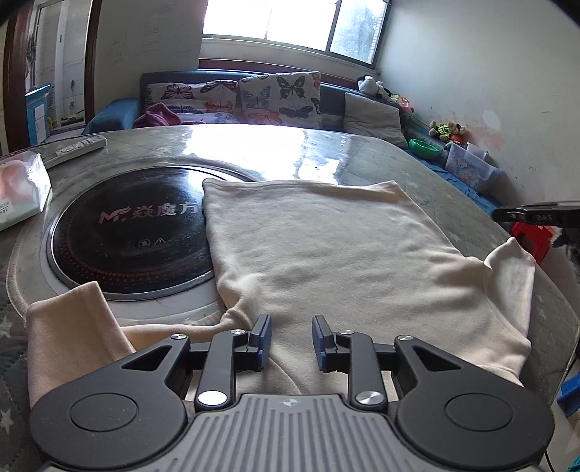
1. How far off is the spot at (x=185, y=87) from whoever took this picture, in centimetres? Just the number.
135
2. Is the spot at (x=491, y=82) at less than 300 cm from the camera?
Yes
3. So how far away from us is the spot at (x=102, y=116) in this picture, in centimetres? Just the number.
89
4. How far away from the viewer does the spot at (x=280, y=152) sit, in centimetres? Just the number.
43
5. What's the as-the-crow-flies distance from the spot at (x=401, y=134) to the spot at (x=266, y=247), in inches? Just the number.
89
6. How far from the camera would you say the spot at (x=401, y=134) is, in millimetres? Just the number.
2003
